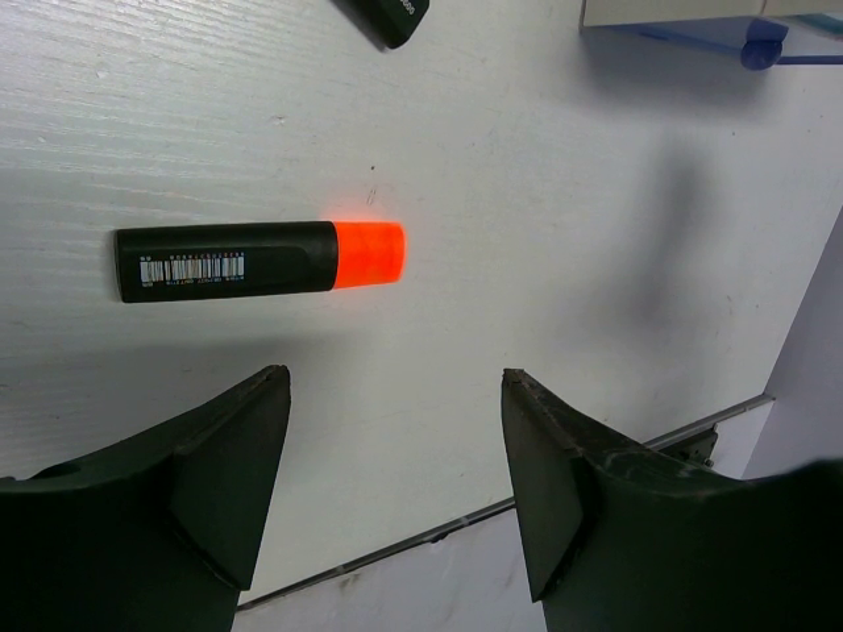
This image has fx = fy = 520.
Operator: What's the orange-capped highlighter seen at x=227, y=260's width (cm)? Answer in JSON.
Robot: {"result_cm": 2.5}
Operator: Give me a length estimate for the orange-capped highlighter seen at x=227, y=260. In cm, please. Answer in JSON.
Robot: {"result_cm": 10.5}
